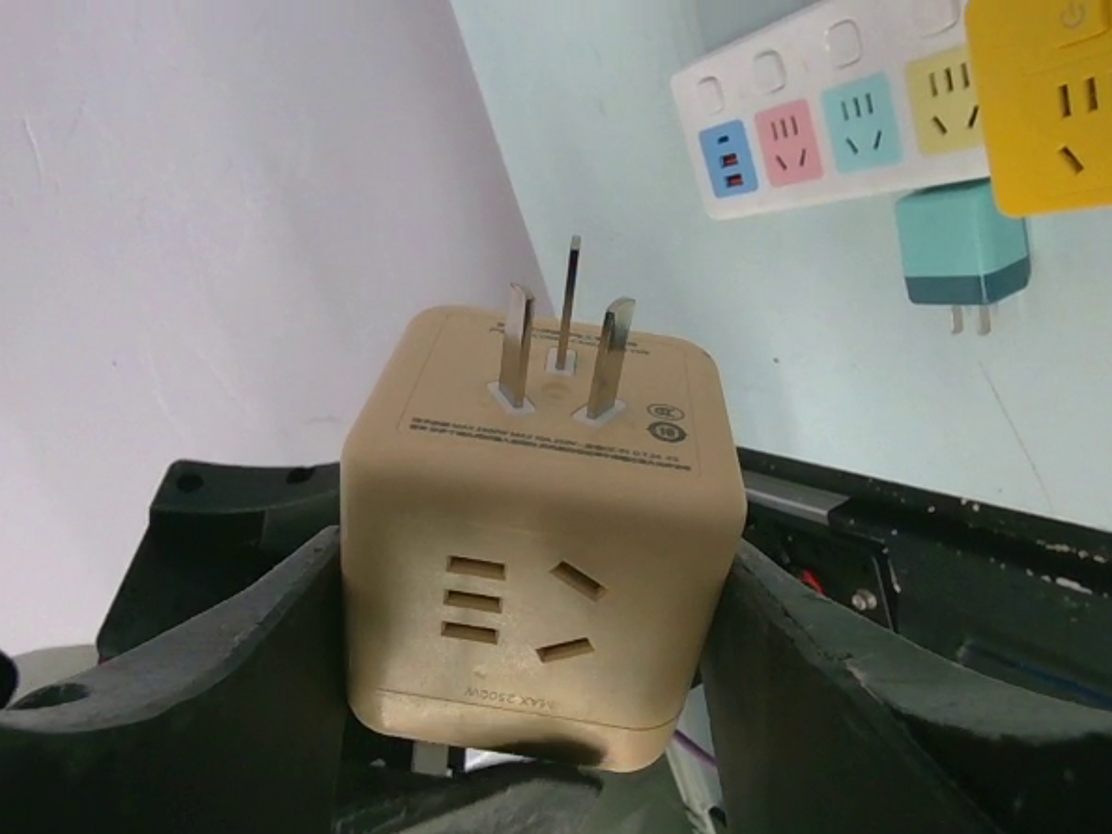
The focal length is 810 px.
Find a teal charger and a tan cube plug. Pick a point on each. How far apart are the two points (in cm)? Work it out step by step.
Teal charger: pixel (961, 249), depth ≈ 30.9 cm
Tan cube plug: pixel (537, 487), depth ≈ 10.5 cm
Gap across the image ≈ 18.5 cm
Depth gap = 30.9 − 10.5 = 20.4 cm
Straight-line distance = √(gap across the image² + depth gap²) = √(18.5² + 20.4²) = 27.5 cm
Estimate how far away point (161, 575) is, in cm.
21.8
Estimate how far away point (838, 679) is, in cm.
8.1
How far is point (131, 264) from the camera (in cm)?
64.0
